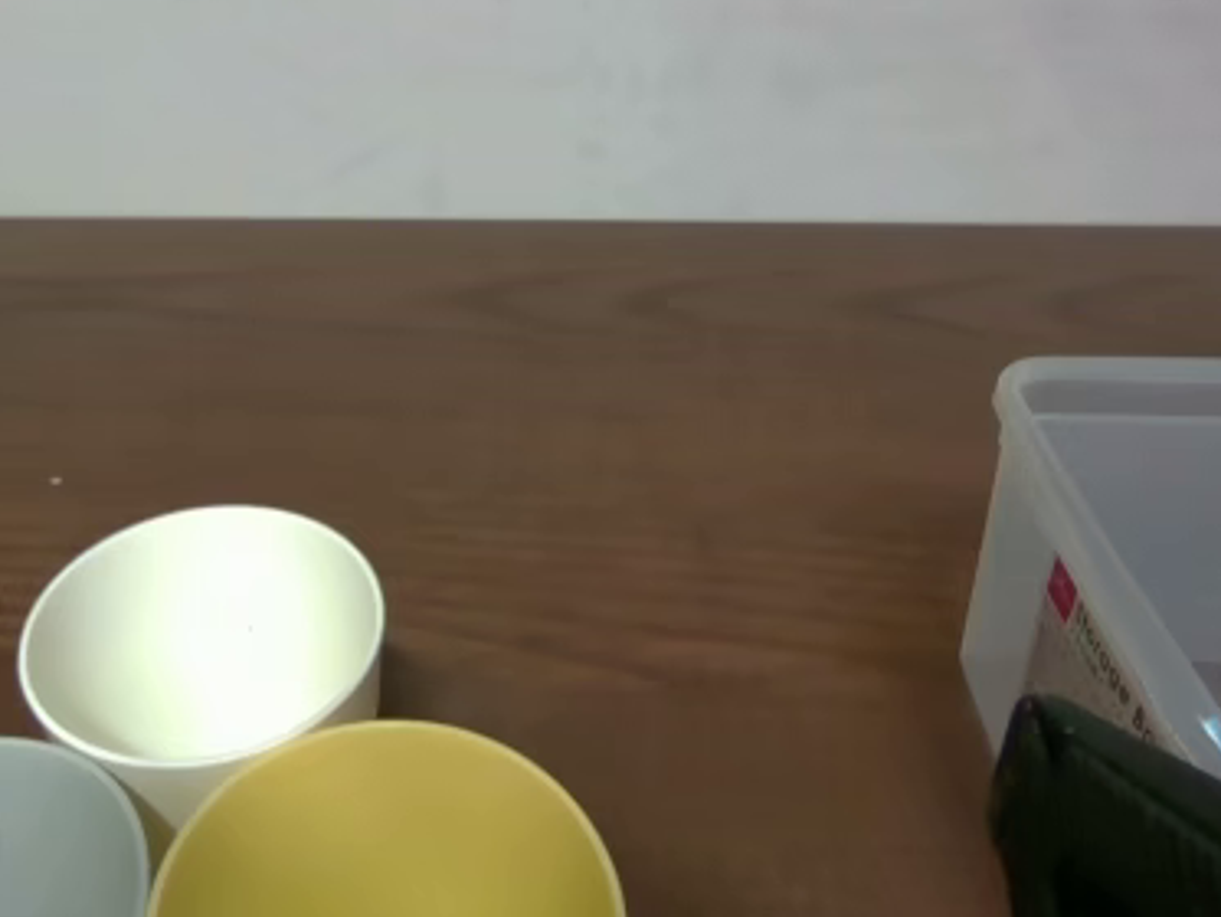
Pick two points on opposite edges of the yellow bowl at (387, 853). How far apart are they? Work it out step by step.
True size ≈ 7.4 cm
Opposite edges: (175, 844), (600, 844)
Size in pixels = 600 - 175 = 425 px
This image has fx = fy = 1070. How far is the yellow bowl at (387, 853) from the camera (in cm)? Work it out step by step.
Depth = focal length × true size / size in pixels = 1070 × 7.4 / 425 = 18.6 cm
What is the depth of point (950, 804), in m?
0.28
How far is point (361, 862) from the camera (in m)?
0.20
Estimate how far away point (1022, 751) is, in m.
0.08
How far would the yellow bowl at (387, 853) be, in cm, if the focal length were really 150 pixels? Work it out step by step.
Depth = focal length × true size / size in pixels = 150 × 7.4 / 425 = 2.6 cm
